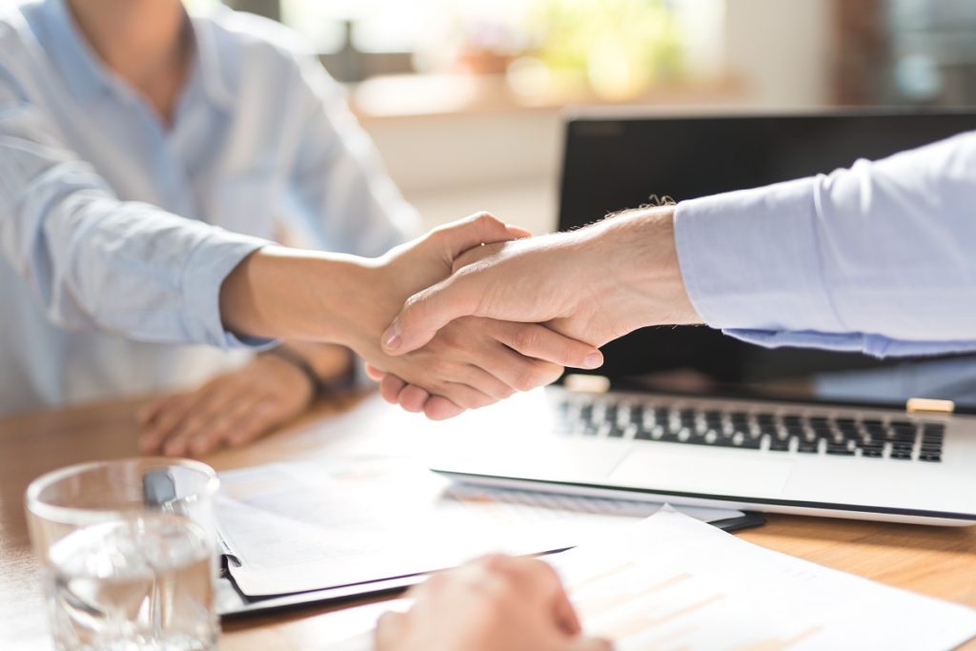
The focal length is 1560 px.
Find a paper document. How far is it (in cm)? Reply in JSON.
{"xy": [390, 523], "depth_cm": 87.4}
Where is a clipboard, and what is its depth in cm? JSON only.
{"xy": [364, 590], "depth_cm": 79.1}
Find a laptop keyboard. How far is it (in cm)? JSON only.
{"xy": [754, 429], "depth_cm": 96.2}
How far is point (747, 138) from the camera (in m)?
1.083
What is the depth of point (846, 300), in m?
0.839
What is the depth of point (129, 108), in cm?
130.5
